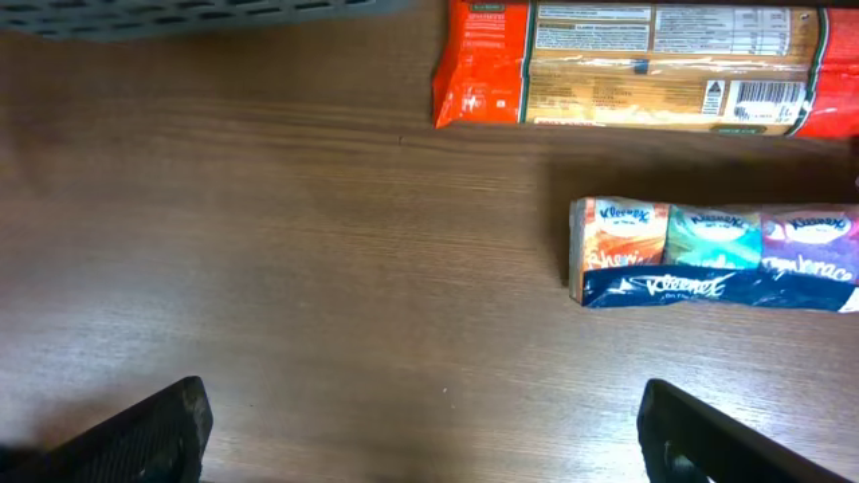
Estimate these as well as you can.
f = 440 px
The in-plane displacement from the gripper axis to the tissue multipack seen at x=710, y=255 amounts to 172 mm right and 46 mm down.
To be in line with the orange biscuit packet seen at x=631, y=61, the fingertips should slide 139 mm right.
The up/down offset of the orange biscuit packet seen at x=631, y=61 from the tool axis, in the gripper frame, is 60 mm up.
